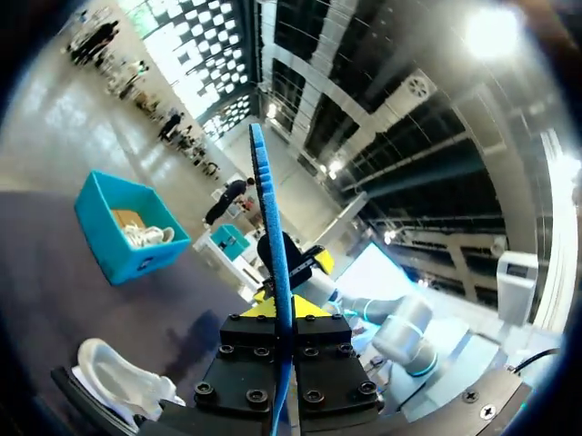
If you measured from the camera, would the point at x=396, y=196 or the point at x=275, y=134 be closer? Measured from the camera, the closer of the point at x=396, y=196 and the point at x=275, y=134 is the point at x=396, y=196.
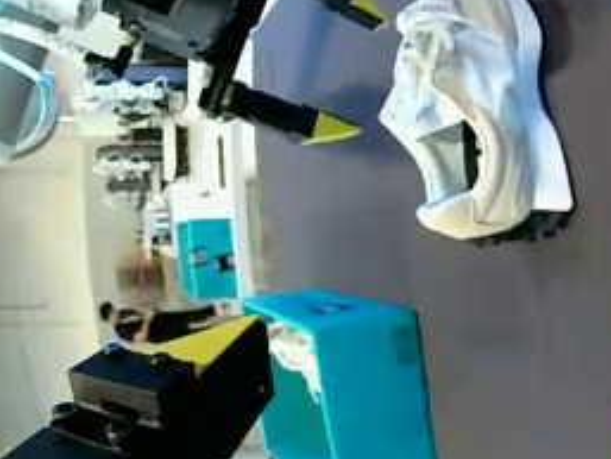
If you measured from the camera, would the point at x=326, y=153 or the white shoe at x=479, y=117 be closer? Measured from the camera, the closer of the point at x=326, y=153 and the white shoe at x=479, y=117 is the white shoe at x=479, y=117.
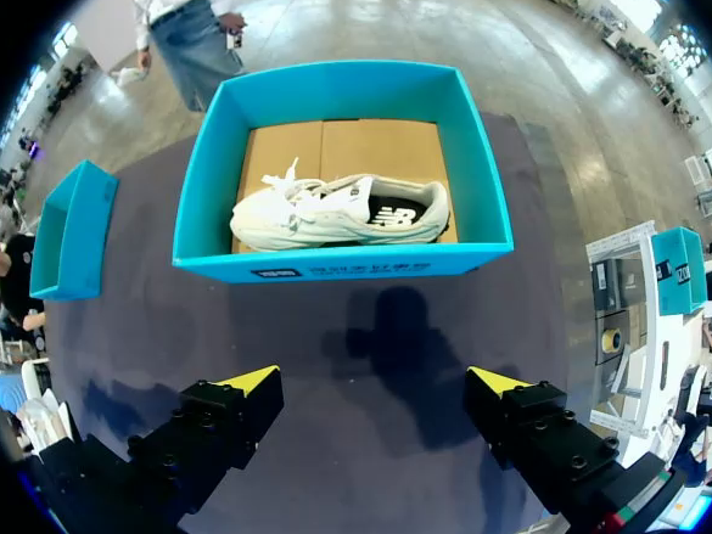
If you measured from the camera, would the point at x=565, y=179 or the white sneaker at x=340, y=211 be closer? Measured from the camera, the closer of the point at x=565, y=179 and the white sneaker at x=340, y=211 is the white sneaker at x=340, y=211.
